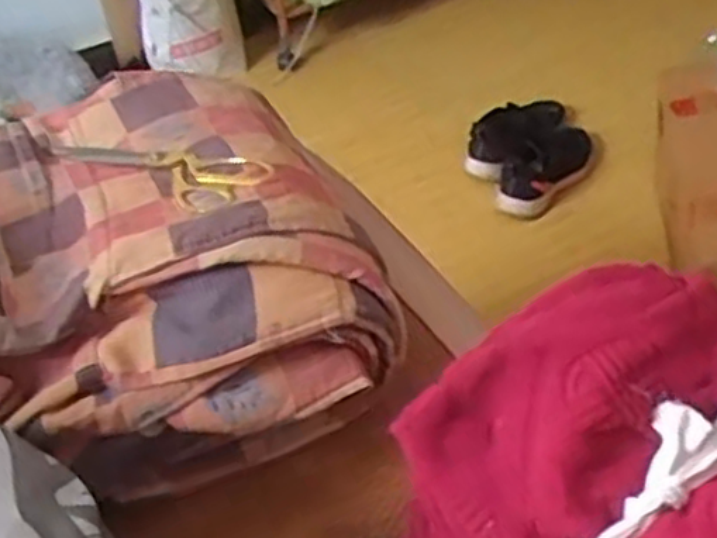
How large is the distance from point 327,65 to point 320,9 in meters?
0.147

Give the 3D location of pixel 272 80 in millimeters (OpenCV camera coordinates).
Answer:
(-192, -421, 2135)

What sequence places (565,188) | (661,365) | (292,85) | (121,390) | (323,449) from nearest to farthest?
(661,365), (121,390), (323,449), (565,188), (292,85)

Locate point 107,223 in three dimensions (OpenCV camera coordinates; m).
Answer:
(-0.195, -0.036, 0.740)

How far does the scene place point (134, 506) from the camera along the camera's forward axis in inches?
26.56

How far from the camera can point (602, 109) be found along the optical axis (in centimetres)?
183.3

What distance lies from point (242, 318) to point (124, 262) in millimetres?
93

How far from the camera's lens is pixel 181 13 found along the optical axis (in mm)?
2046

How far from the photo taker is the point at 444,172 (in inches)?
68.38

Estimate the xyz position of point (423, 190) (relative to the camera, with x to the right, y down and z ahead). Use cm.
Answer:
(11.6, -14.0, 170.8)

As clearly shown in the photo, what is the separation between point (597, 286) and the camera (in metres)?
0.444

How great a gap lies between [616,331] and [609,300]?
1.9cm

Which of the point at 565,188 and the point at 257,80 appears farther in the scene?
the point at 257,80

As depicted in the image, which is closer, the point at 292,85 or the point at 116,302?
the point at 116,302

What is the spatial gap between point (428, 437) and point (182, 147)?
470 mm

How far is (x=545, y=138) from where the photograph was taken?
174.5 centimetres

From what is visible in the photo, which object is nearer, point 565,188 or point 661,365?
point 661,365

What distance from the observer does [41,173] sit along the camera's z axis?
832 mm

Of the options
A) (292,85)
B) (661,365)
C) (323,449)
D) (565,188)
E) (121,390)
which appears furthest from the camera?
(292,85)

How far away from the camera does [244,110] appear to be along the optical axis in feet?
2.934

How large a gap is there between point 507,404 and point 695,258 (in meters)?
0.899

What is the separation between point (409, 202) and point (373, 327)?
103.5cm

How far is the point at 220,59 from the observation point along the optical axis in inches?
85.18
